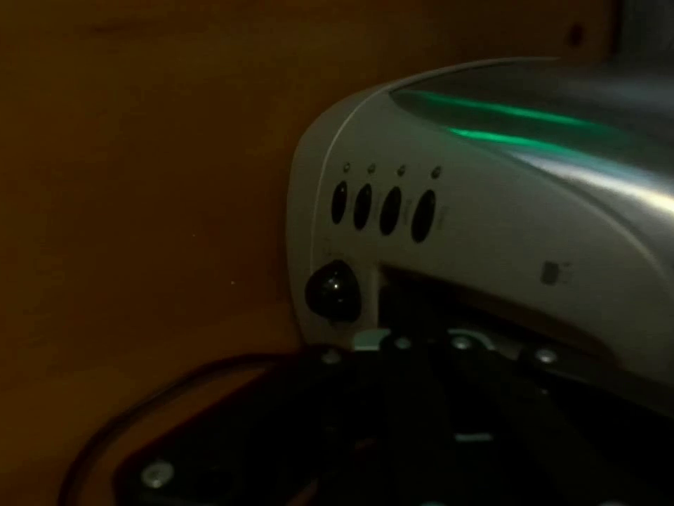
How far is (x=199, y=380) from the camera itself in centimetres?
25.9

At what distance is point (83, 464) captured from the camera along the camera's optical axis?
23.6 centimetres

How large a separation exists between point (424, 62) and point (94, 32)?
0.17 metres

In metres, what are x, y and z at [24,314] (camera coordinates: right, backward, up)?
(-0.130, -0.208, -0.026)

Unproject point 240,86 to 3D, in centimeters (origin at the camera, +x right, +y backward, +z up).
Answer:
(-4.5, -23.5, 7.7)

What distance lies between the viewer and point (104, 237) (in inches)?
8.60

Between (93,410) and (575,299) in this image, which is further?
(93,410)

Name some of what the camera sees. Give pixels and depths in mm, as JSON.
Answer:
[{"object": "black knob", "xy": [335, 292], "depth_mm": 202}]

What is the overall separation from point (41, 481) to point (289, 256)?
15.2 cm

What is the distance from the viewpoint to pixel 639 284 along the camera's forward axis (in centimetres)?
13.1

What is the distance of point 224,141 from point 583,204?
0.16 metres

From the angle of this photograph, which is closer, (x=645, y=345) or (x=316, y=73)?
(x=645, y=345)

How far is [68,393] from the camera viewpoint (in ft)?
0.74

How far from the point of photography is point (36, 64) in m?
0.19

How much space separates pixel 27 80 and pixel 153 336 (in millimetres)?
121

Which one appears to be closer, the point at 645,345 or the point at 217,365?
the point at 645,345

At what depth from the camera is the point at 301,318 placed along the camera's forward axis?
259mm

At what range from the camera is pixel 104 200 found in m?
0.21
